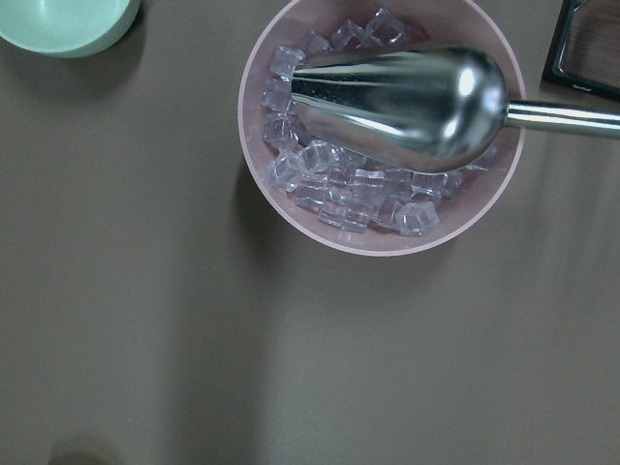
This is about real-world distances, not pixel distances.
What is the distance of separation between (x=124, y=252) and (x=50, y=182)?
3.64 inches

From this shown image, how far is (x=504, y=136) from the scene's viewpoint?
1.065 ft

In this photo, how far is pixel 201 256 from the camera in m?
0.406

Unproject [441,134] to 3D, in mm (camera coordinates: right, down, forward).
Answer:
(86, -64, 298)

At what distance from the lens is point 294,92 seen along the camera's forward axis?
12.81 inches

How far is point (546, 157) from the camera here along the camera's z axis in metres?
0.405

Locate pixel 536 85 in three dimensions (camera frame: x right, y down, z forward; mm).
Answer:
(205, -132, 407)

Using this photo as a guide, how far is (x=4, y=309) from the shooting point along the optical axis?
40.6cm

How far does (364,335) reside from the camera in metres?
0.405

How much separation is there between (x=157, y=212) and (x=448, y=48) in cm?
27.5

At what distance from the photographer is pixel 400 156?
1.037 feet

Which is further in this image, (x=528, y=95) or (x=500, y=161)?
(x=528, y=95)

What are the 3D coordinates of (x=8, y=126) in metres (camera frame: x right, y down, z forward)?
(-0.276, -0.096, 0.407)

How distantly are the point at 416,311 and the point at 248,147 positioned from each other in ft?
0.693

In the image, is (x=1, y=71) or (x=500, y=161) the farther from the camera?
(x=1, y=71)

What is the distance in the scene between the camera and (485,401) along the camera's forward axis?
40.4cm

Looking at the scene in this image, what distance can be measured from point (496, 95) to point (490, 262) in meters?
0.169

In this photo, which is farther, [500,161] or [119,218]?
[119,218]

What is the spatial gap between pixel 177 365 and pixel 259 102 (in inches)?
9.59

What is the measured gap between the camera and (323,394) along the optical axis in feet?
1.328

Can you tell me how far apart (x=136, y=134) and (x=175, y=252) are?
11.3 cm
